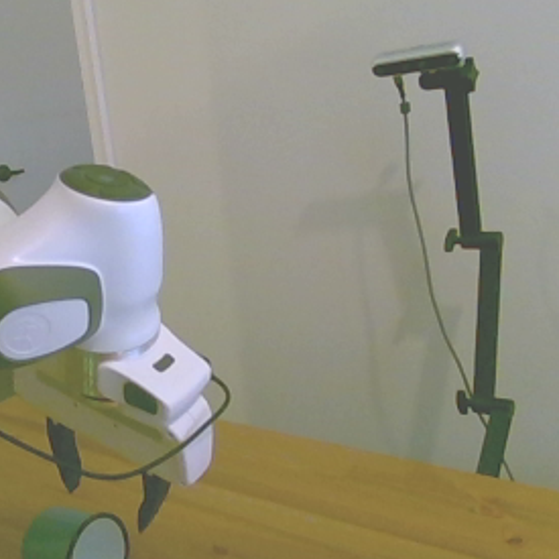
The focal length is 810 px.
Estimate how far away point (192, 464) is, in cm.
65.1
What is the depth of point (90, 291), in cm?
56.7
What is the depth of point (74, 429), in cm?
75.4
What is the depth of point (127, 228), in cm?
57.3
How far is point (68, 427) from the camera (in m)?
0.745
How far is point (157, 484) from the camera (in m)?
0.705
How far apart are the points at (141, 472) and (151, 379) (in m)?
0.122
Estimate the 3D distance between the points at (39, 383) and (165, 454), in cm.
13.9
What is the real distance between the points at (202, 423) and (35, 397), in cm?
17.4
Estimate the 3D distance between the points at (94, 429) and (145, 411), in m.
0.085
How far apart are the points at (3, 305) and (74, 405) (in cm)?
19.8
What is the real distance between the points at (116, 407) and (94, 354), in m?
0.074
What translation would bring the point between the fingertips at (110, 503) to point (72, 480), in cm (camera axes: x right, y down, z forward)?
-3.8, -2.0, 0.5
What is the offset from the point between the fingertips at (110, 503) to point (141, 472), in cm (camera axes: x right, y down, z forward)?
3.1, -4.5, -6.9
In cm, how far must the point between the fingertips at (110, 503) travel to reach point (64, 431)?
8.8
